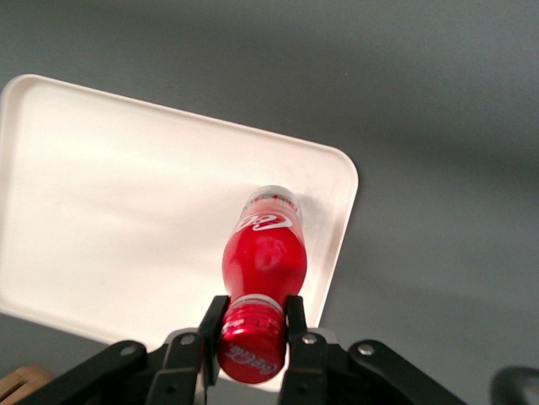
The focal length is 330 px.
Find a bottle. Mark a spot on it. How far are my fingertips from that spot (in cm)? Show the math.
Where the fingertips would meet: at (252, 314), depth ≈ 15.5 cm
Bottle: at (263, 253), depth ≈ 16.1 cm
Forward = object depth - fingertip depth = 16.1 - 15.5 = 0.6 cm
Right of the fingertips ≈ 0.5 cm
Down from the fingertips ≈ -2.8 cm
Straight-line distance = √(forward² + right² + down²) = √(0.6² + 0.5² + (-2.8)²) = 2.9 cm
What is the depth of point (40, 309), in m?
0.366
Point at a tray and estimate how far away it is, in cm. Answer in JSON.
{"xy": [126, 212], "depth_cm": 34.7}
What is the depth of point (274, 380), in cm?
35.4
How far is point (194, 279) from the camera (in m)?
0.349
